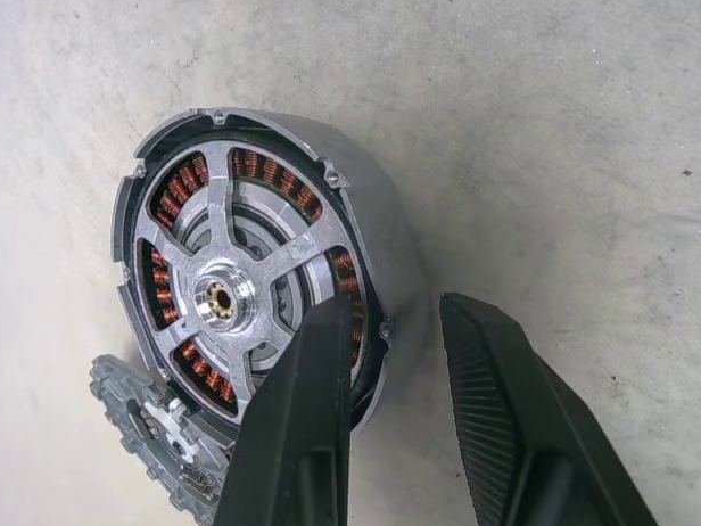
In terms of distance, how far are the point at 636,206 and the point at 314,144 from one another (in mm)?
66

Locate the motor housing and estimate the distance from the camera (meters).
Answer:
[377,211], 0.096 meters

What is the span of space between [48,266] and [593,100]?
22.4 centimetres

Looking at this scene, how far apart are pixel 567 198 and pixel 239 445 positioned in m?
0.080

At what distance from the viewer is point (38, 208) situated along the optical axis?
19.8 cm

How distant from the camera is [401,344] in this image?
0.328 ft

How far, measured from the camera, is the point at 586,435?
61 mm

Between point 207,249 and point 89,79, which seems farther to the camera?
point 89,79

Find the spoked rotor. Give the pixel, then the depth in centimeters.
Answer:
(217,301), 11.4 centimeters

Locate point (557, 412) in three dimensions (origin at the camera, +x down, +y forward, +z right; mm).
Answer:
(21, 63, 29)

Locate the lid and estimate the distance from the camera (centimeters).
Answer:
(143, 421), 16.3 centimeters

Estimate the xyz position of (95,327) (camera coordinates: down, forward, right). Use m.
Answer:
(0.029, 0.198, -0.114)

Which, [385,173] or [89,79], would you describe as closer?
[385,173]

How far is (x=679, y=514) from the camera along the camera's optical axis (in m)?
0.098

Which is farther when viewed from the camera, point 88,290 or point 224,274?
point 88,290

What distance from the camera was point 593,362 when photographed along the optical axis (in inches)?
3.94

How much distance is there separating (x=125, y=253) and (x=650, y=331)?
13.7cm

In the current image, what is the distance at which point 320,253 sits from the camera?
0.100 meters

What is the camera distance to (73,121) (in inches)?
6.71

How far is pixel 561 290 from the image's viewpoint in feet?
0.328
